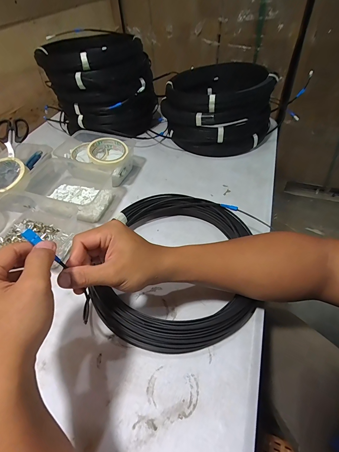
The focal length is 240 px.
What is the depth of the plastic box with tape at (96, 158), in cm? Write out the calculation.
Edges: (68, 138), (131, 171)
Physical size ≈ 17.5 cm
Size in the image = √((131 - 68)² + (171 - 138)²) = 71 px
Distance = focal length × physical size / size in the image = 240 × 17.5 / 71 = 59.2 cm
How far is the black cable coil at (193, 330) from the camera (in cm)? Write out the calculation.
Edges: (91, 303), (258, 303)
Physical size ≈ 28.1 cm
Size in the image = 258 - 91 = 167 px
Distance = focal length × physical size / size in the image = 240 × 28.1 / 167 = 40.4 cm
